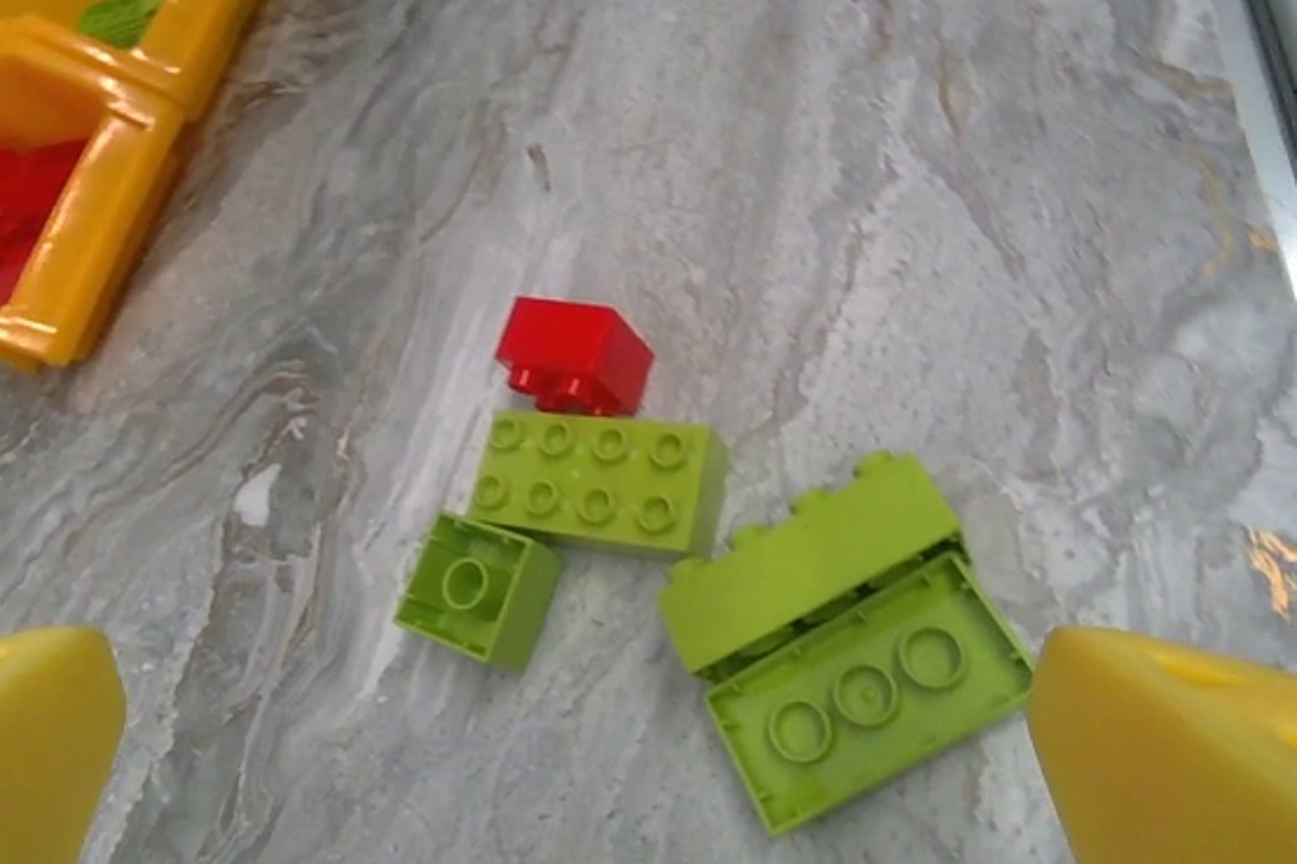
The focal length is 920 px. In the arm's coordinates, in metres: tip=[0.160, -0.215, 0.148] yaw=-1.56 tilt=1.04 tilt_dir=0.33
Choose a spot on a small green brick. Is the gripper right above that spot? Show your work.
Small green brick: at (918, 666)
Going straight down, the gripper lands at: (854, 770)
Offset right in the picture ~ 0.016 m
Offset up in the picture ~ 0.020 m
Picture right, in the arm's axes = (cos(yaw), sin(yaw)) = (cos(-1.56), sin(-1.56)) = (0.011, -1.000)
Picture up, in the arm's axes = (-sin(yaw), cos(yaw)) = (1.000, 0.011)
Move = offset right * picture right + offset up * picture up = 0.016 * (0.011, -1.000) + 0.020 * (1.000, 0.011) = (0.020, -0.016) m
New position = tip + move = (0.160, -0.215) + (0.020, -0.016) = (0.180, -0.231) m
Length of the move = sqrt(0.020**2 + (-0.016)**2) = 0.026 m
Lined up (within 0.02 m)? 0.026 >= 0.02, so no
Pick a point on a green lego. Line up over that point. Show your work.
Green lego: at (619, 483)
Going straight down, the gripper lands at: (854, 770)
Offset right in the picture ~ -0.045 m
Offset up in the picture ~ 0.066 m
Picture right, in the arm's axes = (cos(yaw), sin(yaw)) = (cos(-1.56), sin(-1.56)) = (0.011, -1.000)
Picture up, in the arm's axes = (-sin(yaw), cos(yaw)) = (1.000, 0.011)
Move = offset right * picture right + offset up * picture up = -0.045 * (0.011, -1.000) + 0.066 * (1.000, 0.011) = (0.066, 0.046) m
New position = tip + move = (0.160, -0.215) + (0.066, 0.046) = (0.226, -0.169) m
Length of the move = sqrt(0.066**2 + 0.046**2) = 0.080 m
Lined up already (within 0.02 m)? 0.080 >= 0.02, so no
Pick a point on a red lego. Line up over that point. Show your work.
Red lego: at (572, 354)
Going straight down, the gripper lands at: (854, 770)
Offset right in the picture ~ -0.052 m
Offset up in the picture ~ 0.100 m
Picture right, in the arm's axes = (cos(yaw), sin(yaw)) = (cos(-1.56), sin(-1.56)) = (0.011, -1.000)
Picture up, in the arm's axes = (-sin(yaw), cos(yaw)) = (1.000, 0.011)
Move = offset right * picture right + offset up * picture up = -0.052 * (0.011, -1.000) + 0.100 * (1.000, 0.011) = (0.099, 0.053) m
New position = tip + move = (0.160, -0.215) + (0.099, 0.053) = (0.259, -0.162) m
Length of the move = sqrt(0.099**2 + 0.053**2) = 0.112 m
Lined up already (within 0.02 m)? 0.112 >= 0.02, so no
